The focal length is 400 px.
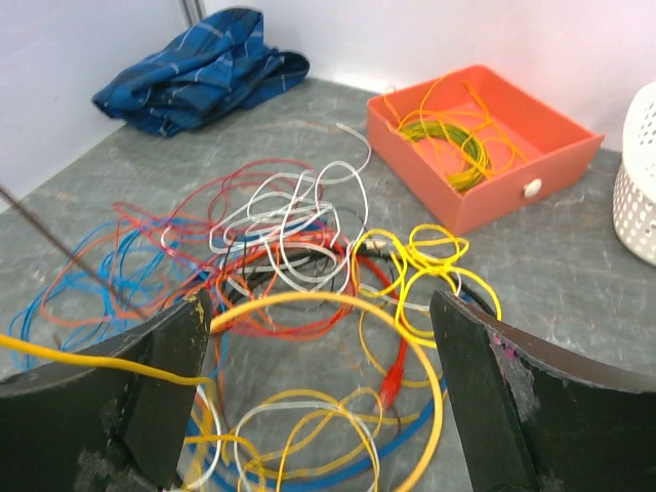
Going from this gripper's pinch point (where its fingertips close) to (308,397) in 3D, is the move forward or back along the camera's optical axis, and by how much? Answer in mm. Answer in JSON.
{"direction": "forward", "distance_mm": 180}

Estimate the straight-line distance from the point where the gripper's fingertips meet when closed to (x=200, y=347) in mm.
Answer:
45

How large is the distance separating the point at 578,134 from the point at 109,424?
0.513m

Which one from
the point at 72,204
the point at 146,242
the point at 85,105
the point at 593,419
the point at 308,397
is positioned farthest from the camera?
the point at 85,105

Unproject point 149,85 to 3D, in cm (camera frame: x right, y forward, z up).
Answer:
(-23.1, 51.9, 21.1)

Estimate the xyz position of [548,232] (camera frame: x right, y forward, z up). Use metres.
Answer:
(0.238, 0.425, 0.016)

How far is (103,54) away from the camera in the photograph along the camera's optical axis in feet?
1.986

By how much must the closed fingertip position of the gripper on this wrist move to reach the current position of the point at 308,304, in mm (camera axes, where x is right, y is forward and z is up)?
(-15, 235, -35)

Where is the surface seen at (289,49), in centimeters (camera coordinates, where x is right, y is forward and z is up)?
(-6.2, 67.6, 33.5)

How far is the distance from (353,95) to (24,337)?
0.516m

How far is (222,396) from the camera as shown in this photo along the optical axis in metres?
0.332

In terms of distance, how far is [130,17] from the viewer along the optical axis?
623 mm

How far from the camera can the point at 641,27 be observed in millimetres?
434

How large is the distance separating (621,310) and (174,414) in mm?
401

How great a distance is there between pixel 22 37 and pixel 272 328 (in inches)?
20.00

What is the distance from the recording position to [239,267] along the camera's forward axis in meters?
0.401

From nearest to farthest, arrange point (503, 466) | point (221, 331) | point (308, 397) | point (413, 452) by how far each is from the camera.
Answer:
point (503, 466), point (413, 452), point (308, 397), point (221, 331)

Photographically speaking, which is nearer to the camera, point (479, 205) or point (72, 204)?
point (479, 205)

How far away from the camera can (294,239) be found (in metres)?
0.419

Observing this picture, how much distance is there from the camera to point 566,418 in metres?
0.067

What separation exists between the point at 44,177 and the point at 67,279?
217mm

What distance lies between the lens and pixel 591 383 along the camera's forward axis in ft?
0.217

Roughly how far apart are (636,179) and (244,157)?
42.8 cm

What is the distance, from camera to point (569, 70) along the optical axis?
1.619 ft

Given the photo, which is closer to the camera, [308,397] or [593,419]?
[593,419]

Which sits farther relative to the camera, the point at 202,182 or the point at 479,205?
the point at 202,182

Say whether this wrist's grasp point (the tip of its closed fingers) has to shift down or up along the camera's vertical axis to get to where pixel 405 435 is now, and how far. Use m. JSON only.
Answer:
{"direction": "down", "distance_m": 0.121}
